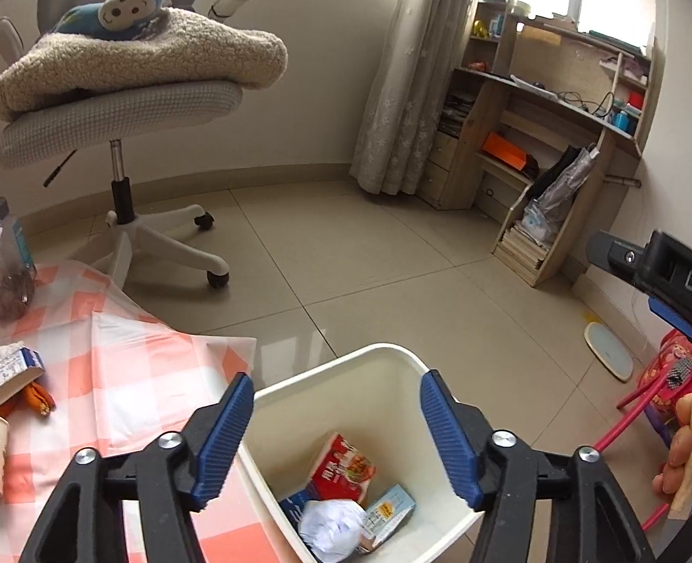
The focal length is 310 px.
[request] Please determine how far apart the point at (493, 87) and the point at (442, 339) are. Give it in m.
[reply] 1.190 meters
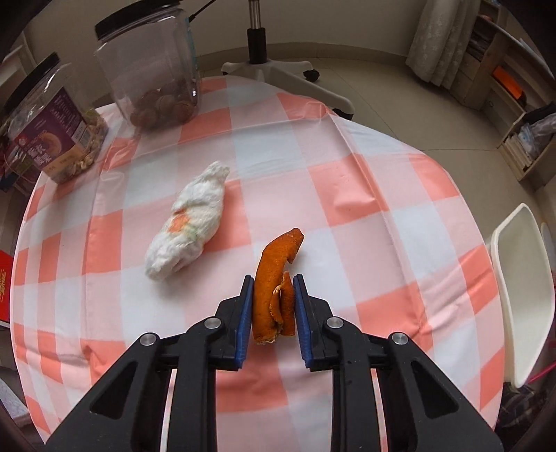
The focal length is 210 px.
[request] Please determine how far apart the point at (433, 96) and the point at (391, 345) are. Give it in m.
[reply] 1.318 meters
